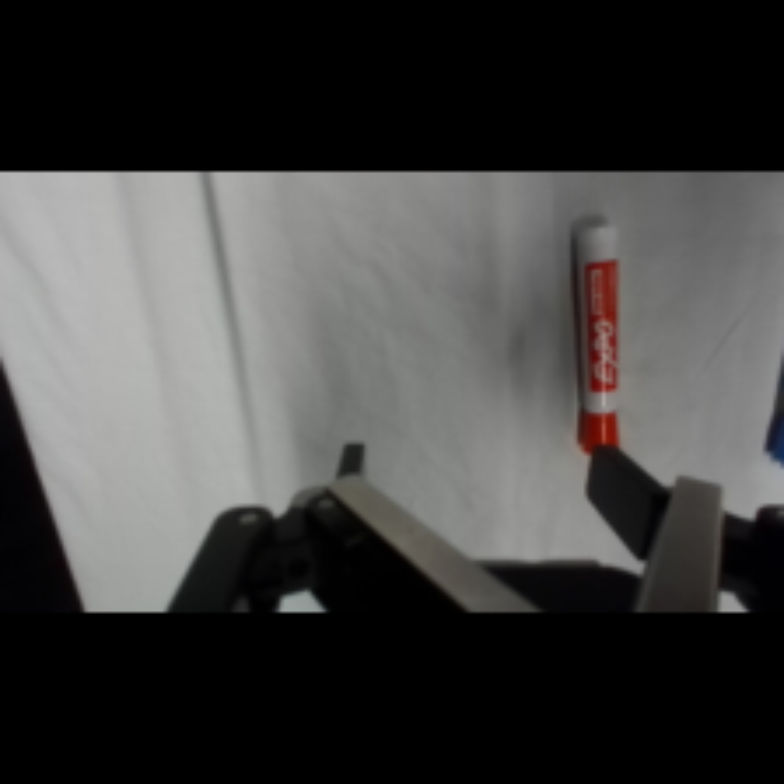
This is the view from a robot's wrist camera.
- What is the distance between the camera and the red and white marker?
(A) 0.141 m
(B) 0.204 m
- (B) 0.204 m
